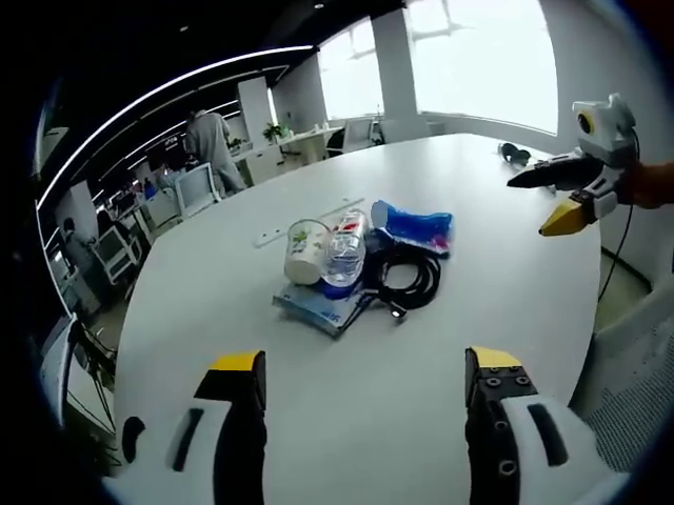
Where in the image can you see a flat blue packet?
[321, 307]

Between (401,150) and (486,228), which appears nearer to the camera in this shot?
(486,228)

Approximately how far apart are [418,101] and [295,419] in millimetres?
3109

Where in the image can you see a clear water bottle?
(345, 250)

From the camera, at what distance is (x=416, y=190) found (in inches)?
22.41

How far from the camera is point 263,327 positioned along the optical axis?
278 millimetres

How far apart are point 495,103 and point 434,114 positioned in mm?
821

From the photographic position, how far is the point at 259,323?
11.24 inches

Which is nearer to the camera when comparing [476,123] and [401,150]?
[401,150]

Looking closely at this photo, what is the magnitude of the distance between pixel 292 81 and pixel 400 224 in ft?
19.852

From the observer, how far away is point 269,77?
4137 mm

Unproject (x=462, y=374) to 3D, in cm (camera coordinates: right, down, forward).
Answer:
(10.8, 12.0, 19.2)

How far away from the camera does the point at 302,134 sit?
3.236 metres

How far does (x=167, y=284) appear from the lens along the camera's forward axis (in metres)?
0.398

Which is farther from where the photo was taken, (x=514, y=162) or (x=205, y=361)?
(x=514, y=162)

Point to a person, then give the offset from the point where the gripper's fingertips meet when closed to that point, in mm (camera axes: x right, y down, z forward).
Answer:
[207,142], offset (-1646, -1322, 1651)

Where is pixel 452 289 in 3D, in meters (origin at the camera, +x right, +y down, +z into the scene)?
(0.129, 0.043, 0.287)

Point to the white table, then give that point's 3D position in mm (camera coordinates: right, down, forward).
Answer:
[506, 262], at (240, 6, 308)

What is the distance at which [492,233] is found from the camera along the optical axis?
37.5cm

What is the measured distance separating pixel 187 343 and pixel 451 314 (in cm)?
39.5

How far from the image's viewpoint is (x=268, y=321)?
11.28 inches
